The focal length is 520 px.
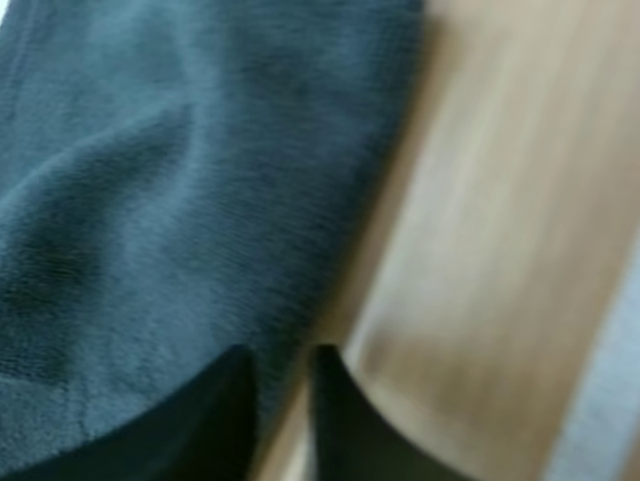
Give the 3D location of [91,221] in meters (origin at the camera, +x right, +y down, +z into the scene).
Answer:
(-0.062, -0.005, 0.143)

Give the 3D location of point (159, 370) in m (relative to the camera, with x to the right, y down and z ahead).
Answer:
(-0.041, 0.033, 0.135)

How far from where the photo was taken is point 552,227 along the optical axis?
0.368 ft

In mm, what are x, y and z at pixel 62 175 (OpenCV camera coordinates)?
(-70, -18, 143)

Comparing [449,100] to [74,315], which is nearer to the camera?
[449,100]

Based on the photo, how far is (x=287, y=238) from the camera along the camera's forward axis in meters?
0.120

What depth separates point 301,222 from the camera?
0.119 meters

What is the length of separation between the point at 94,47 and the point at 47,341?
3.47 inches

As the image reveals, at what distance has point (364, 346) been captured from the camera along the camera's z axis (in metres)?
0.137

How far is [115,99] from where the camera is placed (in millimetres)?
150

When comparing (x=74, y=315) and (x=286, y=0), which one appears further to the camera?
(x=74, y=315)

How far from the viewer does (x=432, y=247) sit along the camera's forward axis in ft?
0.420

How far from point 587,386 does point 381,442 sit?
0.193 feet

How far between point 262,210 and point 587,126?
0.074 metres

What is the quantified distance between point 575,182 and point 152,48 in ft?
0.371

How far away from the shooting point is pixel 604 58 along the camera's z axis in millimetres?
108

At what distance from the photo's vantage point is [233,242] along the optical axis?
0.122 m

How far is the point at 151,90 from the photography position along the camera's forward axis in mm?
142

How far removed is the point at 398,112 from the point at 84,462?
0.101m

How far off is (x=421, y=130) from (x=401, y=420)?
7.4 centimetres
